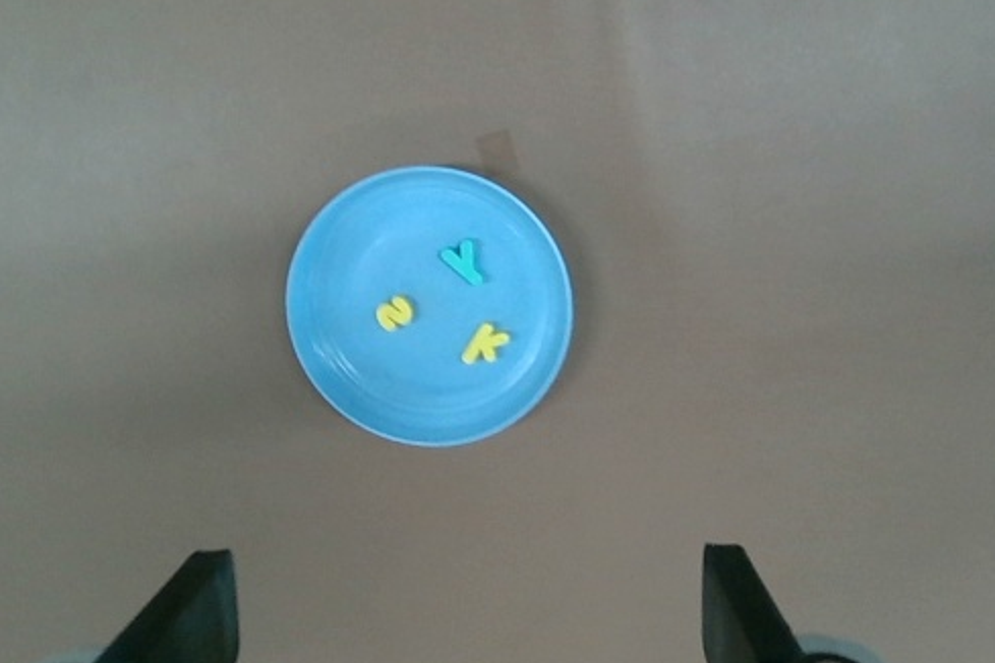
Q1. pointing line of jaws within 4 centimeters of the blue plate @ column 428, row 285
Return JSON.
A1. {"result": false}

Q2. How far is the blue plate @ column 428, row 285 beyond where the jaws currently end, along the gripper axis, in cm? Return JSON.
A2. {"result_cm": 40.0}

